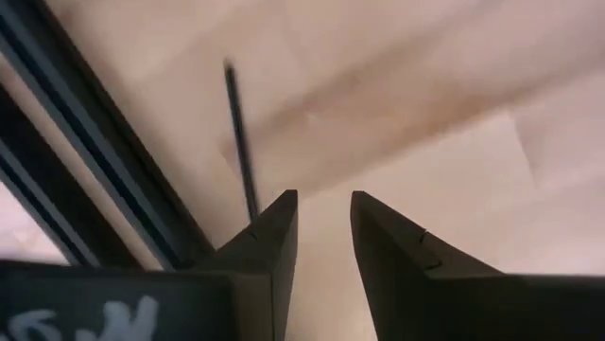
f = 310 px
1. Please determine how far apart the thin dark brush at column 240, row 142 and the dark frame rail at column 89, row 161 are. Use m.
0.073 metres
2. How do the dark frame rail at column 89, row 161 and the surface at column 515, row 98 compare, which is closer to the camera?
the surface at column 515, row 98
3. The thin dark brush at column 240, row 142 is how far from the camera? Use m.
0.151 metres
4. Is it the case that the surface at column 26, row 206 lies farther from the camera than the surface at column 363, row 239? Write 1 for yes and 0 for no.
1
